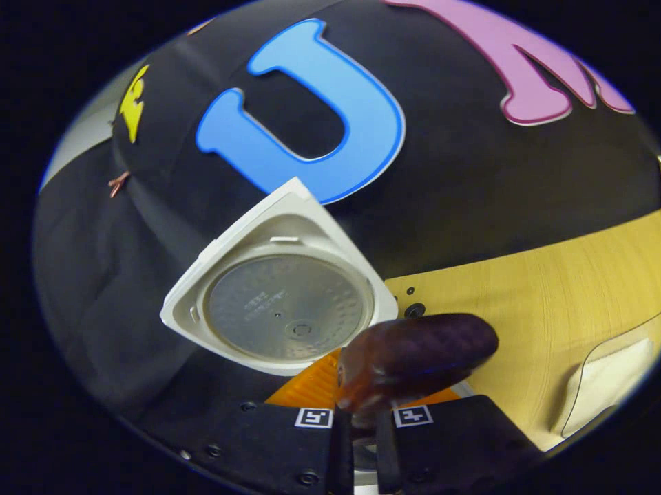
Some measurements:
What's the depth to the spot at column 430, row 130? (in centimetres) 22.3
what's the real distance the spot at column 396, row 102 to the spot at column 430, row 130
(in centimetres) 6.1
Looking at this photo, is the spot at column 378, row 92 or the spot at column 242, row 348 farther from where the picture was taken? spot at column 242, row 348
So how far away from us is the spot at column 396, row 102 in this picture? (in centimetres) 20.2
How far is the spot at column 299, row 309 from me, looking through this camera? (in centimetres) 23.2
How far is the spot at column 372, row 200 from the spot at column 299, row 309? (in centimetres) 22.6
Quick one: depth of the spot at column 512, row 373? (in centimetres) 20.7
